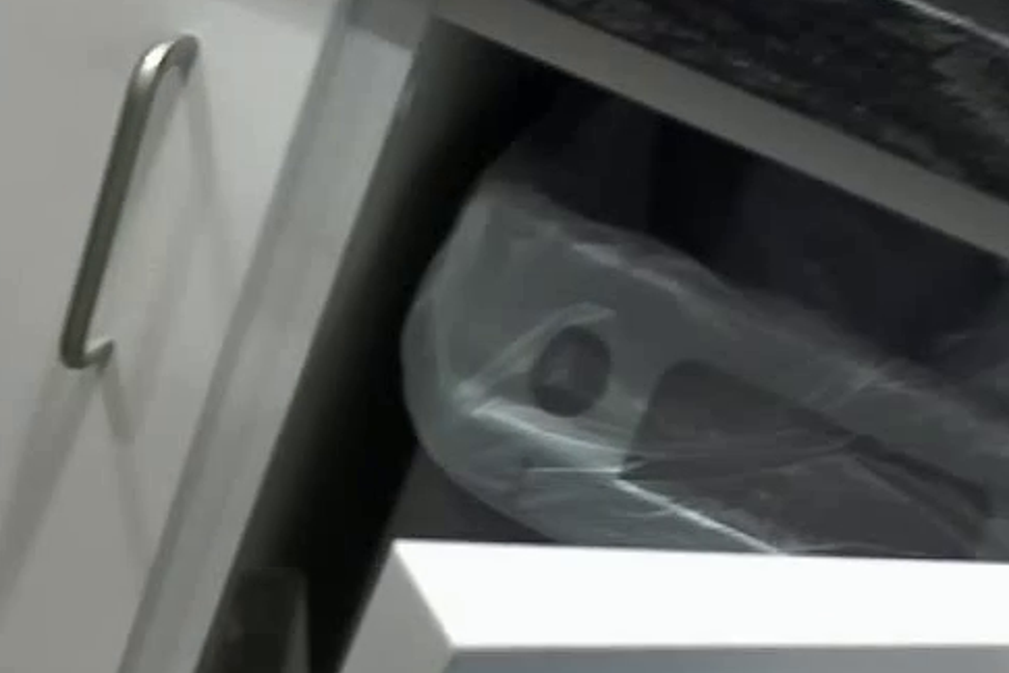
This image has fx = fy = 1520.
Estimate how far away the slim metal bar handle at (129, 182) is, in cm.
48.4
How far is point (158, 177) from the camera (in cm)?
47.1
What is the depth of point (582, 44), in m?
0.44
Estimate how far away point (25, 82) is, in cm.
47.0
